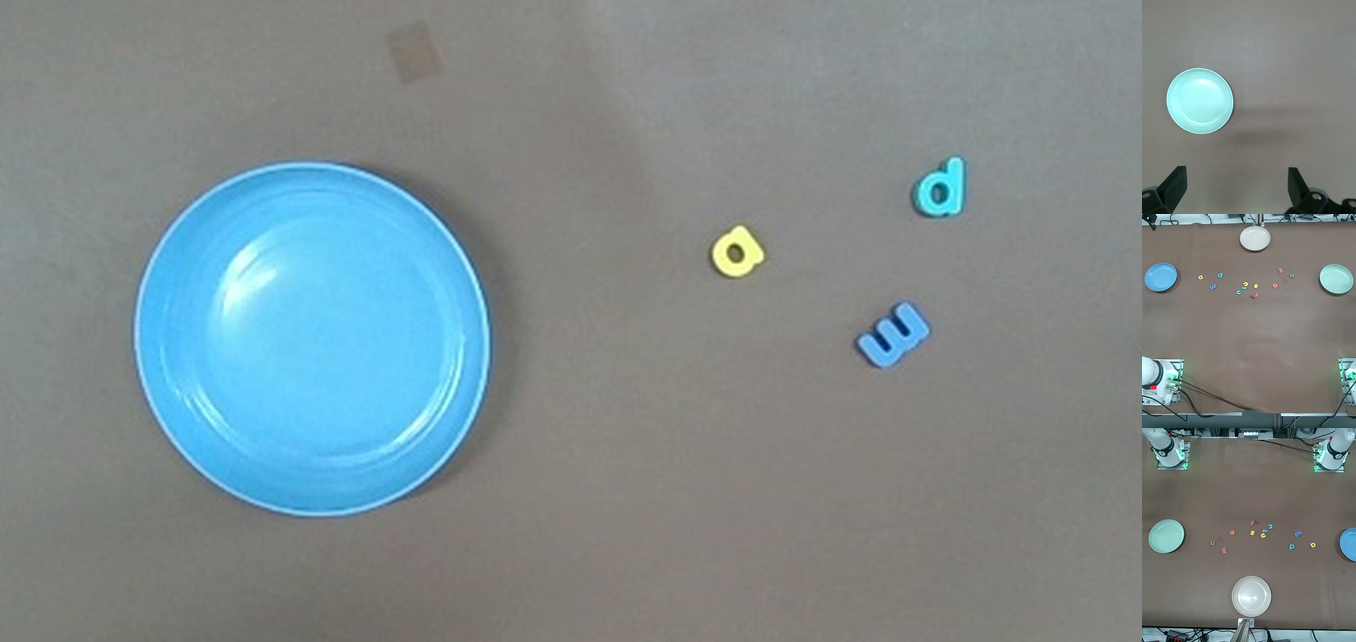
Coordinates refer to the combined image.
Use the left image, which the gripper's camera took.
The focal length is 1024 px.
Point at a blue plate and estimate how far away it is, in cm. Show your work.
Location: (312, 335)
Edges: (134, 340), (491, 340)
Apparent span = 491 − 134 = 357 px
Real span ≈ 19.7 cm
Distance from the camera = focal length × real span ÷ apparent span = 1024 × 19.7 ÷ 357 = 56.5 cm
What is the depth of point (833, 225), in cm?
57.8
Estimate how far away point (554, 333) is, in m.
0.588
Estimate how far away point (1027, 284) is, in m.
0.583
